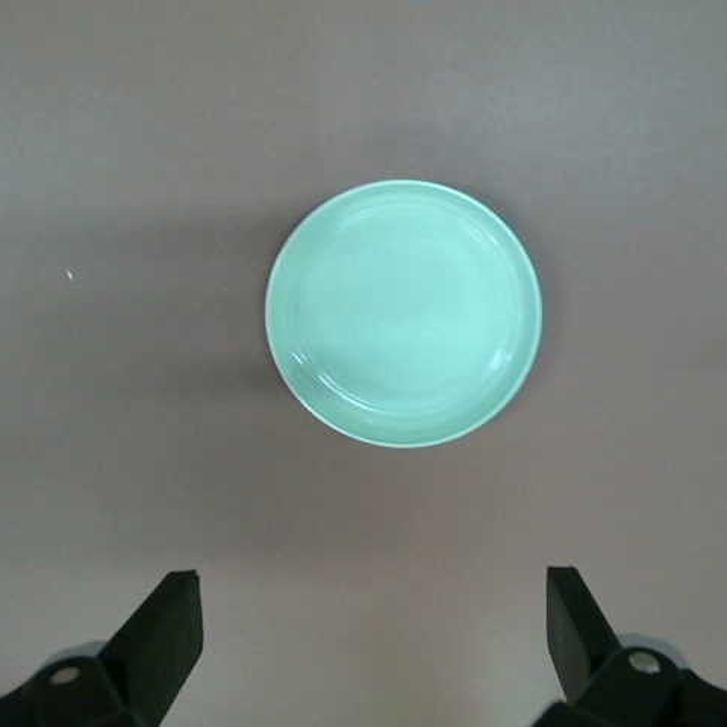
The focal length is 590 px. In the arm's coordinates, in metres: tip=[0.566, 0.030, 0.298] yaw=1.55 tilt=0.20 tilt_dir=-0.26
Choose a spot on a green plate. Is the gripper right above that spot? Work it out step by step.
Green plate: at (403, 317)
Spot straight below the gripper: (412, 328)
Gap right in the image ≈ -0.006 m
Gap up in the image ≈ 0.009 m
Image right, in the arm's axes = (cos(yaw), sin(yaw)) = (cos(1.55), sin(1.55)) = (0.021, 1.000)
Image up, in the arm's axes = (-sin(yaw), cos(yaw)) = (-1.000, 0.021)
Move = gap right · image right + gap up · image up = -0.006 · (0.021, 1.000) + 0.009 · (-1.000, 0.021) = (-0.009, -0.006) m
Target = tip + move = (0.566, 0.030) + (-0.009, -0.006) = (0.557, 0.024) m
Distance to move = √((-0.009)² + (-0.006)²) = 0.011 m
Lined up (within 0.02 m)? 0.011 < 0.02, so yes
